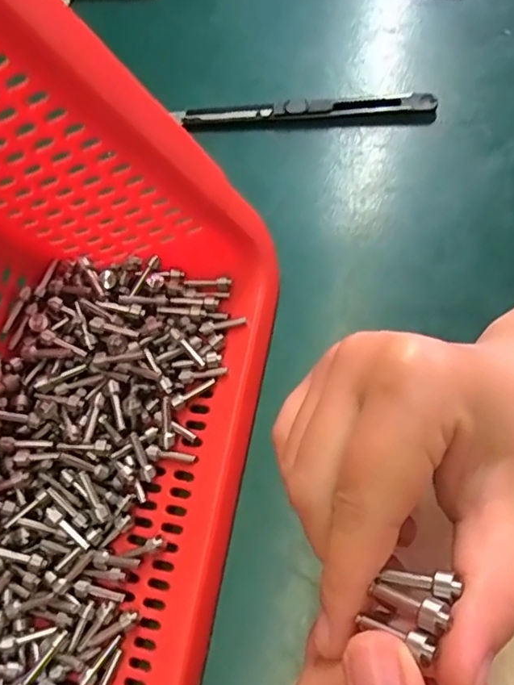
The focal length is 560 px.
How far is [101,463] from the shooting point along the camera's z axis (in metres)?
0.248

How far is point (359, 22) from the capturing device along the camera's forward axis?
0.322m

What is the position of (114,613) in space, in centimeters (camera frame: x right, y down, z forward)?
(-5.8, 11.1, 23.2)

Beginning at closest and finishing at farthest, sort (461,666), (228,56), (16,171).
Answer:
(461,666)
(16,171)
(228,56)

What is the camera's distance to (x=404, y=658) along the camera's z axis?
12.9 centimetres

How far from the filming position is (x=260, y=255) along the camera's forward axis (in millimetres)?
261

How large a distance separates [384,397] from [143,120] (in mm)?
128

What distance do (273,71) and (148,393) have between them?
0.653 feet

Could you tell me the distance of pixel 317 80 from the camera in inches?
12.29

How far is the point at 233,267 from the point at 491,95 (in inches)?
6.78

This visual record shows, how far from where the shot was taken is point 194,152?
221 mm

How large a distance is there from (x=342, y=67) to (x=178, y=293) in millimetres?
163

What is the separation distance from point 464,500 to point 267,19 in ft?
1.001

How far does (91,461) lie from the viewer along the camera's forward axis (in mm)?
247

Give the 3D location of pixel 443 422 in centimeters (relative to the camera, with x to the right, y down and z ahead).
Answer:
(4.9, 2.1, 14.2)

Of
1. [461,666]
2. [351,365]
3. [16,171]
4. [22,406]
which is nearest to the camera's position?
[461,666]

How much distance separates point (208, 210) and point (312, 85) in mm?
128

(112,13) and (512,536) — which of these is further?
(112,13)

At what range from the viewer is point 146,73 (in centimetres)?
33.3

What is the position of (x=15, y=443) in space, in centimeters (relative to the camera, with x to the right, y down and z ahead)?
(-10.3, 4.4, 24.8)

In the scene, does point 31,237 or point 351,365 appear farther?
point 31,237

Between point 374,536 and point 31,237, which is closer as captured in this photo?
point 374,536

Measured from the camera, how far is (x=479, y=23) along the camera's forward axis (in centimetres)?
31.0
